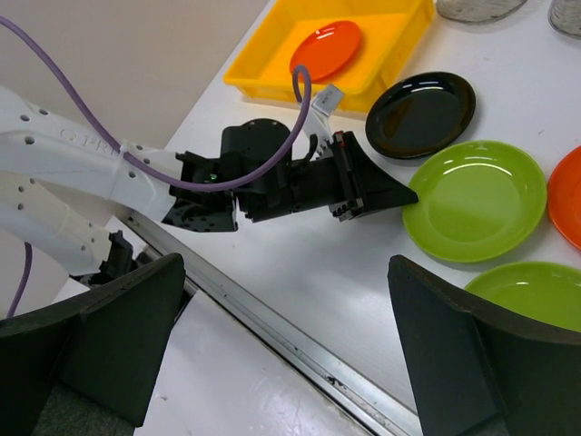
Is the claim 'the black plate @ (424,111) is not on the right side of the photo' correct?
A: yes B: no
B
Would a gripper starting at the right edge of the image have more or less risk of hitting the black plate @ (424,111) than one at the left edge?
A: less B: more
B
